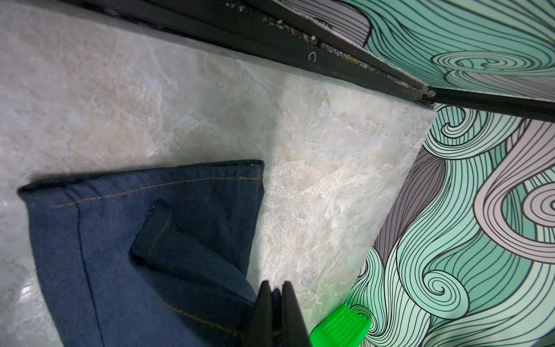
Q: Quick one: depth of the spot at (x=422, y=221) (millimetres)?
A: Depth: 548 millimetres.
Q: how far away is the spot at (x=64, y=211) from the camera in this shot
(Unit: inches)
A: The depth is 4.6 inches.
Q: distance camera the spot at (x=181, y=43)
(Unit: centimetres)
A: That's 12.4 centimetres.
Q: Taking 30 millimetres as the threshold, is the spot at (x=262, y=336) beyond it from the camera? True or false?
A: True
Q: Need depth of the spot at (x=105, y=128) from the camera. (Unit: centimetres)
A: About 11.8 centimetres from the camera.
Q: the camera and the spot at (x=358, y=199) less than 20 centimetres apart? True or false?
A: False
